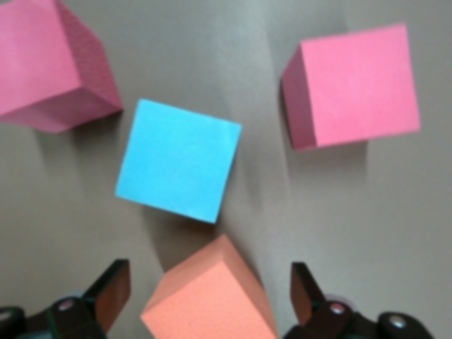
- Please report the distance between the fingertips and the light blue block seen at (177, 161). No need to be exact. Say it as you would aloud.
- seven centimetres
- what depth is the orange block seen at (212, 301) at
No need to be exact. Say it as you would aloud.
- sixteen centimetres
